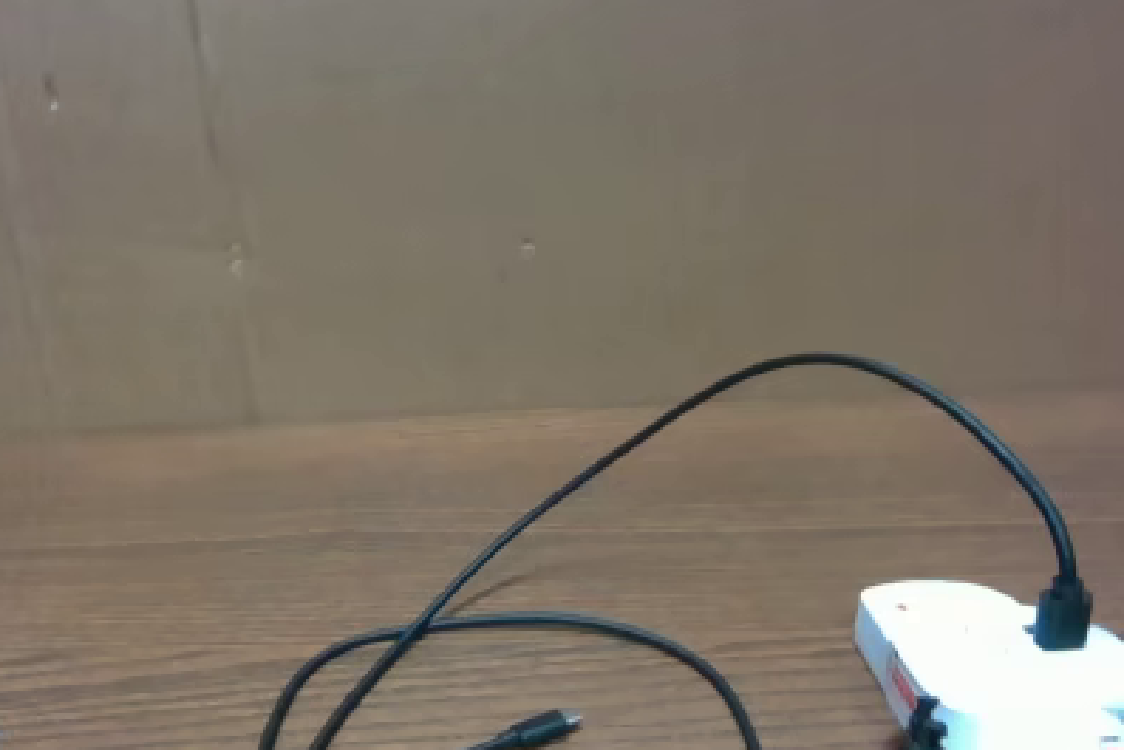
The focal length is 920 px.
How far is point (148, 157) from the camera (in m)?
0.59
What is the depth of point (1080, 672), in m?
0.28
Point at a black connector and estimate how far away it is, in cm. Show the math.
Pixel: (1063, 607)
Opposite edges: (1058, 648), (1070, 578)
Size in pixels = sqrt((1070 - 1058)^2 + (648 - 578)^2) = 71 px
Real size ≈ 2.3 cm
Depth = focal length * real size / size in pixels = 920 * 2.3 / 71 = 29.8 cm
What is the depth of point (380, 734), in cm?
36.2
